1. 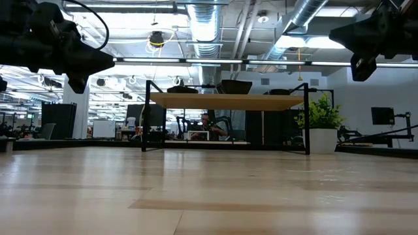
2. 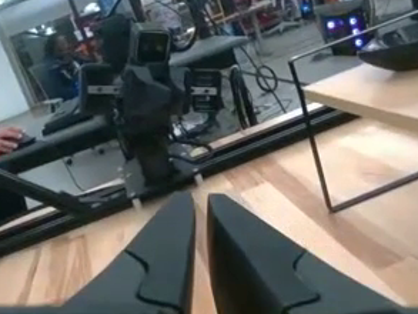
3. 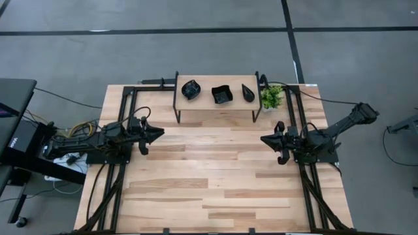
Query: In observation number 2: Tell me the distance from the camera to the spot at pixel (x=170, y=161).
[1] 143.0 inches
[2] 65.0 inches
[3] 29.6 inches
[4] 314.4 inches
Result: 3
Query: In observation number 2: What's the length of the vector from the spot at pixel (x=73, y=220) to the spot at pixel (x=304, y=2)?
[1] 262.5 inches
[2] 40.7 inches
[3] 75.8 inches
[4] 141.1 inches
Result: 4
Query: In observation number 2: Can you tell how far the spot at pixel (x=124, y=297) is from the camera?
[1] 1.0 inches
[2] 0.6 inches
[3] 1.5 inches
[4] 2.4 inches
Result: 4
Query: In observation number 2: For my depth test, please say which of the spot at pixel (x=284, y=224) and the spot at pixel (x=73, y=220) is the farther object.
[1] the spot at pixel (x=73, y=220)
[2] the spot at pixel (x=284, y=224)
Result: 1
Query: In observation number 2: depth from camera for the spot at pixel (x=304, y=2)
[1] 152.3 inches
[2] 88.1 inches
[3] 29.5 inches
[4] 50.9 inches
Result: 1
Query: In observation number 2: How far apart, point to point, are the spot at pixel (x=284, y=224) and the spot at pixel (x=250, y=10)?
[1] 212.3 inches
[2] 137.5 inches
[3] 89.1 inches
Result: 2
